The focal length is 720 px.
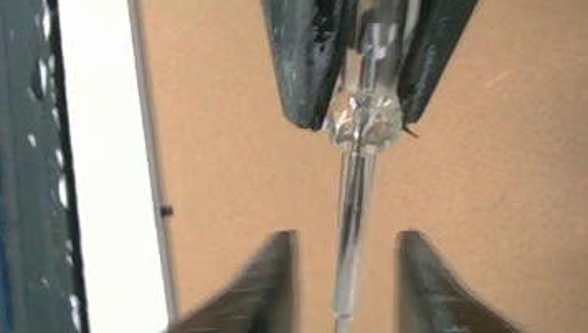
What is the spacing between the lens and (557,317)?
0.204 metres

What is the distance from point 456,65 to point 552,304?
0.080m

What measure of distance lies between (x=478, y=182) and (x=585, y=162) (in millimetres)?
35

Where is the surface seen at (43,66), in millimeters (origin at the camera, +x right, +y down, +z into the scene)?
(-134, -54, 401)

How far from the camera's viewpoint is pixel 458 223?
0.740 ft

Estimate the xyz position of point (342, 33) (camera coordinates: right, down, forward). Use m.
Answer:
(0.008, -0.020, 0.108)

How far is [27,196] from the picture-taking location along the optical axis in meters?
0.408

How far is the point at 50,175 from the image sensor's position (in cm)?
39.5

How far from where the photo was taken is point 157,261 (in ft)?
1.013

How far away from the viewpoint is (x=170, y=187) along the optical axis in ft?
1.014

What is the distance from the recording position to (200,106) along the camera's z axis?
11.77 inches

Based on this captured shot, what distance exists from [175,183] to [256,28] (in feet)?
0.246

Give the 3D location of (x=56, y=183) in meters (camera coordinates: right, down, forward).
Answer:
(-0.124, 0.009, 0.392)

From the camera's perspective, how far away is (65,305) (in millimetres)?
385

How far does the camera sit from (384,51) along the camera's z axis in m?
0.113

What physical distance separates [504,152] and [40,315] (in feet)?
0.928

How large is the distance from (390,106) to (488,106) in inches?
4.32

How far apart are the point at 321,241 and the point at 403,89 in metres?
0.145
